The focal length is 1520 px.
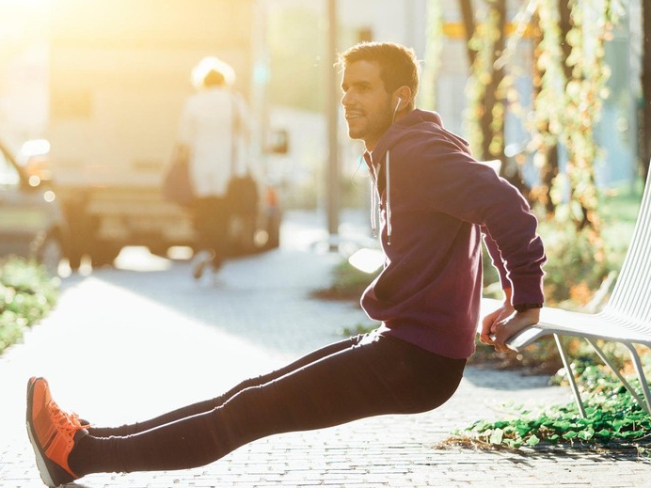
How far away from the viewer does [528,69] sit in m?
17.2

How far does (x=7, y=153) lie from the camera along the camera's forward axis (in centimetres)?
1402

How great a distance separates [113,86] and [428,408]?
14572 mm

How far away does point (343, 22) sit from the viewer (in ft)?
205

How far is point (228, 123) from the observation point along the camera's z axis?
14768 mm

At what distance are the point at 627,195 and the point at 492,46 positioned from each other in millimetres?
25746

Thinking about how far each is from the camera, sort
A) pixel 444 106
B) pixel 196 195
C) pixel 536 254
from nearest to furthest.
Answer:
pixel 536 254
pixel 196 195
pixel 444 106

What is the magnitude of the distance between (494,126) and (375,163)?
11448mm

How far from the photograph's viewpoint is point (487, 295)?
1142 centimetres

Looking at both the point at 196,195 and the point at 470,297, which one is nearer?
the point at 470,297

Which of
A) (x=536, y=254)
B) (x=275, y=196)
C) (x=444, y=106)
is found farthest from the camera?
(x=444, y=106)

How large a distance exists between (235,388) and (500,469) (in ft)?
3.78

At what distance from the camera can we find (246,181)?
1502 cm

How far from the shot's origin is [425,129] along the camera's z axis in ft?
15.7

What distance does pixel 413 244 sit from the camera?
4774mm

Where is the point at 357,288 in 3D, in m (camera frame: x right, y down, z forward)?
(0.29, 0.40, 13.77)

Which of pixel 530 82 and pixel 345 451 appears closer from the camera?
pixel 345 451

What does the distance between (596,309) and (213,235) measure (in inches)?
261

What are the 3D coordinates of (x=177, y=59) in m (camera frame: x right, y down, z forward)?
(-1.86, -2.31, 18.99)

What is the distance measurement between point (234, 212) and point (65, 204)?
4484 mm

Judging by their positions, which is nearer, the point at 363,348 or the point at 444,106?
the point at 363,348

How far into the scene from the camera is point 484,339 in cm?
493

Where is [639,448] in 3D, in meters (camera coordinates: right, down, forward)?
(1.22, 0.79, 5.93)
